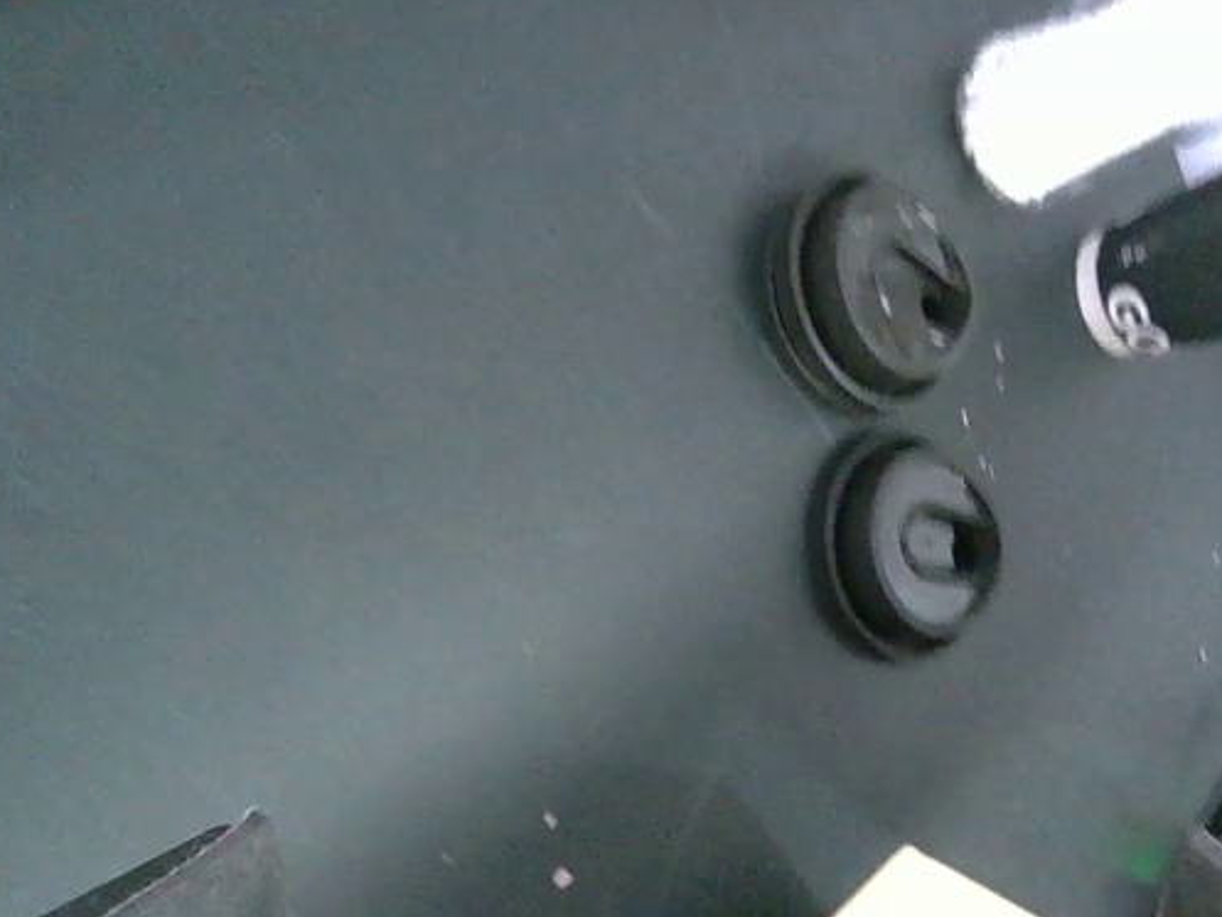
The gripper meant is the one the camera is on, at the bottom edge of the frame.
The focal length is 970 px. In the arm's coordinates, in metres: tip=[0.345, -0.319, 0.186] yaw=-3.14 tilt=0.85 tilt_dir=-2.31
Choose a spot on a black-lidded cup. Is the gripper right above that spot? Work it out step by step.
Black-lidded cup: at (1186, 274)
Where the gripper would land: (286, 760)
Error right in the picture ~ 0.340 m
Error up in the picture ~ 0.198 m
Picture right, in the arm's axes = (cos(yaw), sin(yaw)) = (cos(-3.14), sin(-3.14)) = (-1.000, -0.002)
Picture up, in the arm's axes = (-sin(yaw), cos(yaw)) = (0.002, -1.000)
Move = error right * picture right + error up * picture up = 0.340 * (-1.000, -0.002) + 0.198 * (0.002, -1.000) = (-0.340, -0.199) m
Goal = tip + move = (0.345, -0.319) + (-0.340, -0.199) = (0.005, -0.518) m
Length of the move = sqrt((-0.340)**2 + (-0.199)**2) = 0.394 m
Lined up (within 0.02 m)? 0.394 >= 0.02, so no
